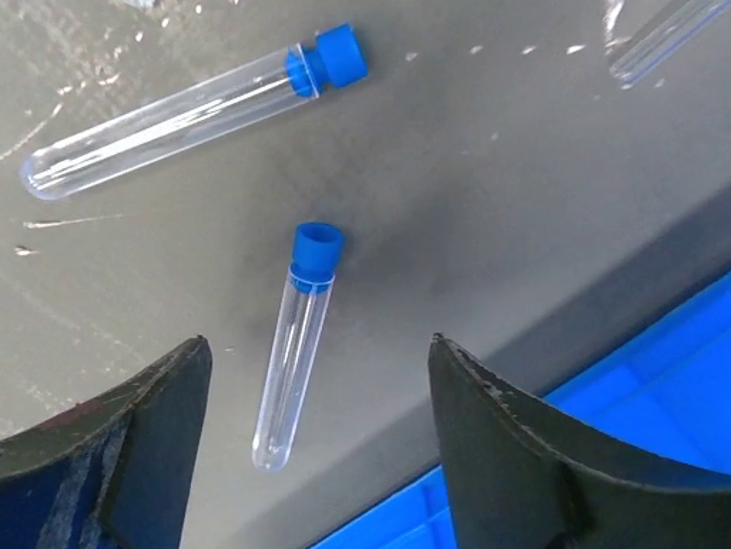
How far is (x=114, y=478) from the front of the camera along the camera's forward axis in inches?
3.09

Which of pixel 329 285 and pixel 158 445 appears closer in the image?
pixel 158 445

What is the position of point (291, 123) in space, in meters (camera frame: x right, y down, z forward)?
(-0.019, -0.038, 0.141)

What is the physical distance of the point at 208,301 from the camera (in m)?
0.163

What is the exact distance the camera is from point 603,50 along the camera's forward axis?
0.141m

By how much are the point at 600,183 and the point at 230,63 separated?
0.343 ft

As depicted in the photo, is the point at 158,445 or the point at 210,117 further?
the point at 210,117

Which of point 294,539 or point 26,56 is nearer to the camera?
point 26,56

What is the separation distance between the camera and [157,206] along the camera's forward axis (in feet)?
0.484

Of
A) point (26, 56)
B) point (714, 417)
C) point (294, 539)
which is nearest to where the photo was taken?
point (26, 56)

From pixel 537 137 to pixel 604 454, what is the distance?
9.6cm

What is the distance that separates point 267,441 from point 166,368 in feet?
0.287

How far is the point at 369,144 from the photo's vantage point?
0.479 feet

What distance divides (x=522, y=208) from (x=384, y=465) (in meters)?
0.104

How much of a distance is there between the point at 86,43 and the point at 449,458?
127mm

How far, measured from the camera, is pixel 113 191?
0.144m

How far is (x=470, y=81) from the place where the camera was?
141 mm

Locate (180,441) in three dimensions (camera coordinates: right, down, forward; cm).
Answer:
(-3.8, 3.5, 11.3)

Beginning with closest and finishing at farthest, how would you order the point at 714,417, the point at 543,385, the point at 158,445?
1. the point at 158,445
2. the point at 714,417
3. the point at 543,385

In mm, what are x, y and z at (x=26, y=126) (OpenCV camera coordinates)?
(-85, -37, 134)

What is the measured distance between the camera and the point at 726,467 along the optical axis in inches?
5.47

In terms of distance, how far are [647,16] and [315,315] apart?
0.383 feet

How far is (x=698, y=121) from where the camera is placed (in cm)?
15.3
